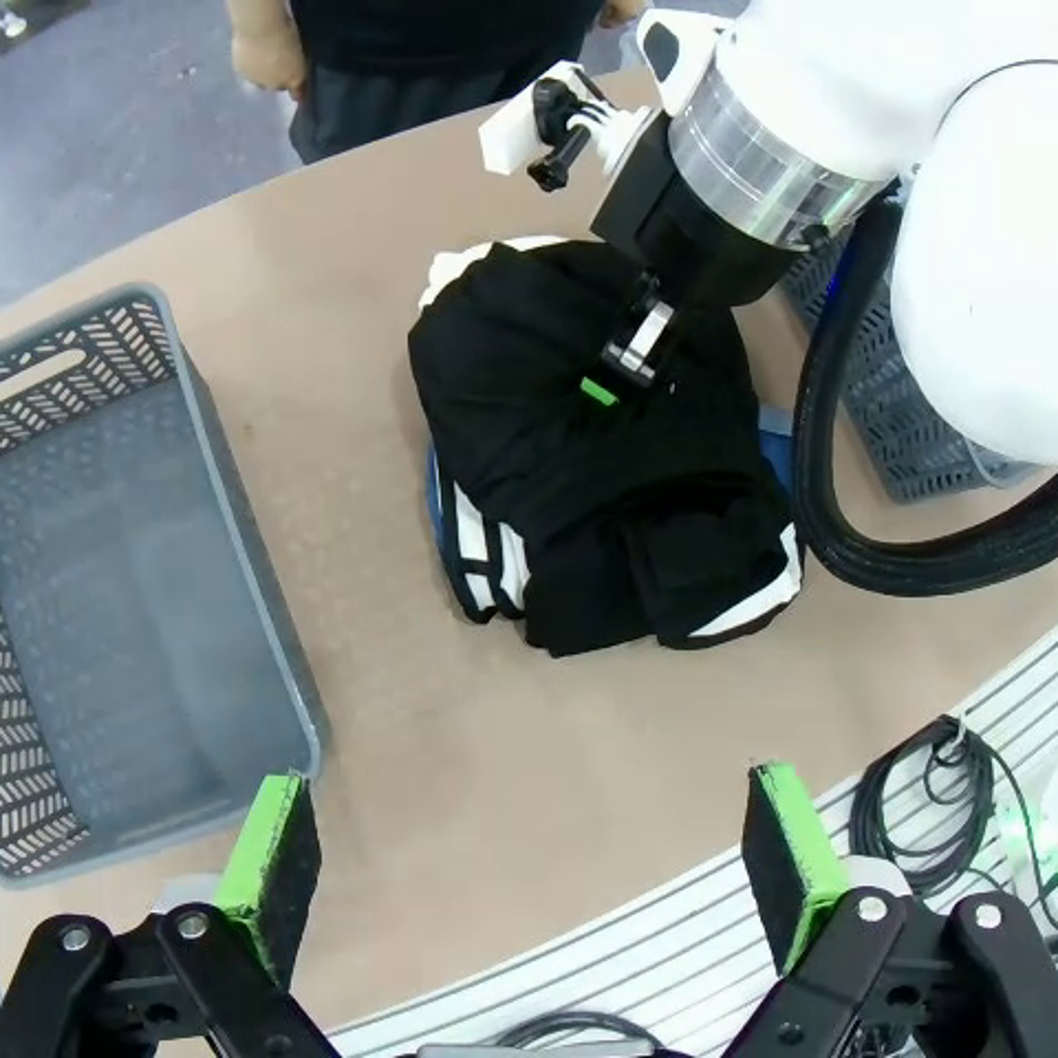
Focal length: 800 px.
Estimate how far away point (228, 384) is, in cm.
53.7
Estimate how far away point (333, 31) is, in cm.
65.8
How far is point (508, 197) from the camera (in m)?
0.578
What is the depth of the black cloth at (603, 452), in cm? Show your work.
Actual size: about 24.5 cm
Endpoints: (545, 247), (657, 637)
Apparent size = sqrt((657 - 545)^2 + (637 - 247)^2) = 406 px
Depth = focal length * actual size / apparent size = 800 * 24.5 / 406 = 48.3 cm
